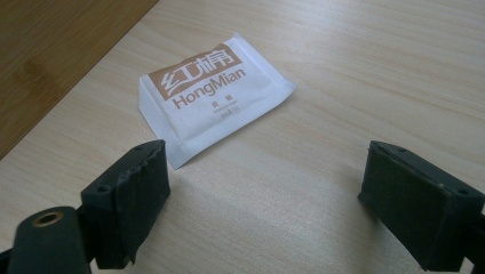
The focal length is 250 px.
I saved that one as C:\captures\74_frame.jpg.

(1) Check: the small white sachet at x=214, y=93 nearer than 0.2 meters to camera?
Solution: yes
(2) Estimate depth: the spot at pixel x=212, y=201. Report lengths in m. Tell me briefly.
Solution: Its depth is about 0.104 meters.
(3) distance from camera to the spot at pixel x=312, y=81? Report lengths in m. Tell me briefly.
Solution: 0.134 meters or so.
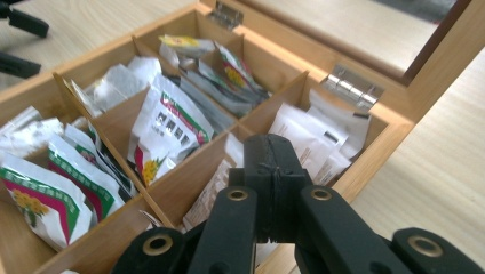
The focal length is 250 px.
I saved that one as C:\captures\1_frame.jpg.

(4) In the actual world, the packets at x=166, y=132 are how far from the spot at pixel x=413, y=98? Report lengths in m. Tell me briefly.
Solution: I'd say 0.164 meters.
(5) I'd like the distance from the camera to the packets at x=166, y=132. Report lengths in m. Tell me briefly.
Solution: It's about 0.178 meters away.
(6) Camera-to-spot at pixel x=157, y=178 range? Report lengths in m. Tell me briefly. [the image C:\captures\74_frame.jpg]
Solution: Estimated at 0.080 meters.
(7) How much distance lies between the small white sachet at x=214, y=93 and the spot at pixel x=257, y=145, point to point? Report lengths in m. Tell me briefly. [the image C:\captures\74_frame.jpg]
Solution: Approximately 0.032 meters.
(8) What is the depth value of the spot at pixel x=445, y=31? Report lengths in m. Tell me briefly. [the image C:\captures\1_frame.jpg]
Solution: It's about 0.133 meters away.
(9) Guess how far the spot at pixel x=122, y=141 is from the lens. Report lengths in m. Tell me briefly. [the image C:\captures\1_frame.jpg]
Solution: That's 0.189 meters.
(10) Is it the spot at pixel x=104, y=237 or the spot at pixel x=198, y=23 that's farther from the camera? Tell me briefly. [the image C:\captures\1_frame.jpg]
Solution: That would be the spot at pixel x=198, y=23.
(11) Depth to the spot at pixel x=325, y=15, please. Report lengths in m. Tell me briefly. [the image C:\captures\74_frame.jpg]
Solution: Approximately 0.161 meters.
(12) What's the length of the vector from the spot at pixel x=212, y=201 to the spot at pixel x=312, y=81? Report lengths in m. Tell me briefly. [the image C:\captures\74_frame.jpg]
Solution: About 0.082 meters apart.
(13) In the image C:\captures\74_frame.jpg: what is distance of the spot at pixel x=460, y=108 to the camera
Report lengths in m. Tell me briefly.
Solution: The spot at pixel x=460, y=108 sits about 0.127 meters away.
